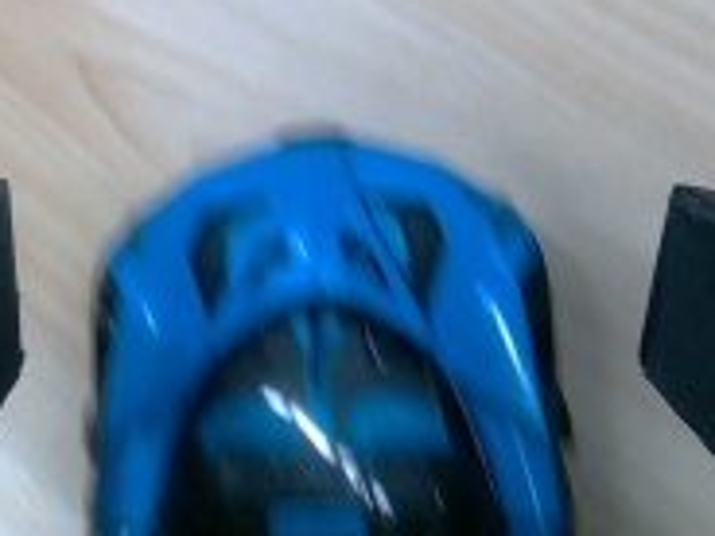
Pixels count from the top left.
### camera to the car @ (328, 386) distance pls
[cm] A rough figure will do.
12 centimetres.

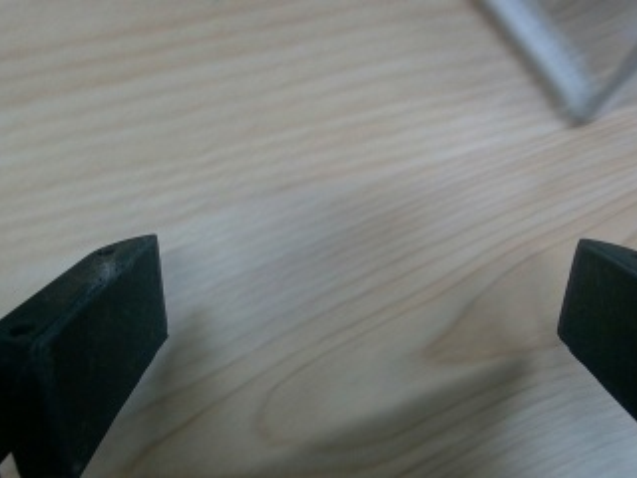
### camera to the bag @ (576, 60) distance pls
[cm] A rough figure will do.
16 centimetres.

